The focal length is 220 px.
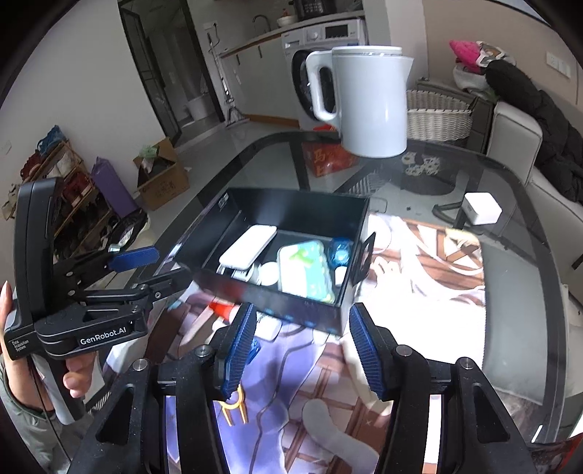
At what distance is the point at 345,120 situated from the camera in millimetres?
374

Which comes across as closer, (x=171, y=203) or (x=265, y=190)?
(x=265, y=190)

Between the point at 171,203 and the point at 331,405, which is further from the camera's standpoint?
the point at 171,203

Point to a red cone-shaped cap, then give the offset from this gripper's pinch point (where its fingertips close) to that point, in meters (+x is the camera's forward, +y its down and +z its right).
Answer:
(222, 309), offset (0.090, 0.023, -0.084)

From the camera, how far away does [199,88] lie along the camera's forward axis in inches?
105.15

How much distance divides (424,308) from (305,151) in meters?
0.385

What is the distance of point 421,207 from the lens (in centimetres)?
28.4

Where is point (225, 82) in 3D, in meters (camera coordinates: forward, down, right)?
(1.754, -1.802, -0.816)

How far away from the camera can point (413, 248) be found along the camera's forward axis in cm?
24.3

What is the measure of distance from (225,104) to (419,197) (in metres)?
2.442

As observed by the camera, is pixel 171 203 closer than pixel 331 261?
No

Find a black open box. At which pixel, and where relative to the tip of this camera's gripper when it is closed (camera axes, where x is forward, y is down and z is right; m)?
(277,297), offset (0.038, -0.003, -0.020)

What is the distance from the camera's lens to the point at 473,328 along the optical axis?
0.169 metres

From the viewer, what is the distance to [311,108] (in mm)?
1166

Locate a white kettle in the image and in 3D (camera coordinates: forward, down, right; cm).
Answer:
(368,98), at (30.6, -26.4, 11.4)

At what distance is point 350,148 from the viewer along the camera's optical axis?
40.6 centimetres

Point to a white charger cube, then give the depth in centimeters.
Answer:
[483, 209], 23.5 centimeters

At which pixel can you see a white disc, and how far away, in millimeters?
[270, 274], 250 millimeters

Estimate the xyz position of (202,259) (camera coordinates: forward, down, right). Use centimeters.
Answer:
(24.3, 0.8, -11.6)

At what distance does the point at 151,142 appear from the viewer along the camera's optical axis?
1237 mm

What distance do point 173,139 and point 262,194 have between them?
2.664 metres

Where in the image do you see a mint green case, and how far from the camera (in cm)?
(305, 270), 22.8 cm

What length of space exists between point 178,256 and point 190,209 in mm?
224
